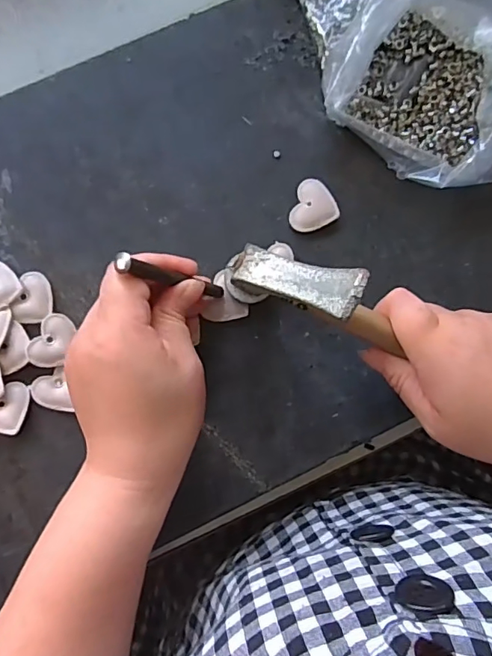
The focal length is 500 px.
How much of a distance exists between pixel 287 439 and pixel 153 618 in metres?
0.245

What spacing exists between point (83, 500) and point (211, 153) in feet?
0.741

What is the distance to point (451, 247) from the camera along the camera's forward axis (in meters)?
0.339

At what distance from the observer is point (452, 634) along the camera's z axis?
0.567 ft

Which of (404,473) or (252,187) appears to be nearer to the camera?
(252,187)

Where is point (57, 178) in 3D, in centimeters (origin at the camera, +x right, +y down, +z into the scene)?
(-11.8, -9.3, 33.7)

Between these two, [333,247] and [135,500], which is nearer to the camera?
[135,500]

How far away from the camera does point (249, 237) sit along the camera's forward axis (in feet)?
1.098

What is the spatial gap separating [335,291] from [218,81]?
208 millimetres

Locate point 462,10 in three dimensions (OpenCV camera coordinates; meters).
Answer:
(0.138, -0.200, 0.327)

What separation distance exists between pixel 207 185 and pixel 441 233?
0.160 meters

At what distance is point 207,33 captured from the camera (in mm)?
344

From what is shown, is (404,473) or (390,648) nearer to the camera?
(390,648)

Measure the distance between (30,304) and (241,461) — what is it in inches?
6.50

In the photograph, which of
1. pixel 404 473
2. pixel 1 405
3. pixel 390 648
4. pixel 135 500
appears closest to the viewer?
pixel 390 648

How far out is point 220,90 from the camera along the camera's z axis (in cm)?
34.2

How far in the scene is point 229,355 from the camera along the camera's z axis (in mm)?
333

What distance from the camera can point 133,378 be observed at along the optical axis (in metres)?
0.246

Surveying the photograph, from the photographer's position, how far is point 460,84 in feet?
1.093

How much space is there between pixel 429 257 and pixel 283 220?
0.102 m

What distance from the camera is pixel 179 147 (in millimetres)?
340

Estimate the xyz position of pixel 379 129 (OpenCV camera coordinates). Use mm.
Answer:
(87, -128, 332)

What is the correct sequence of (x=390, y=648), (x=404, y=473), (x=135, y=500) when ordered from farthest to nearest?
(x=404, y=473)
(x=135, y=500)
(x=390, y=648)
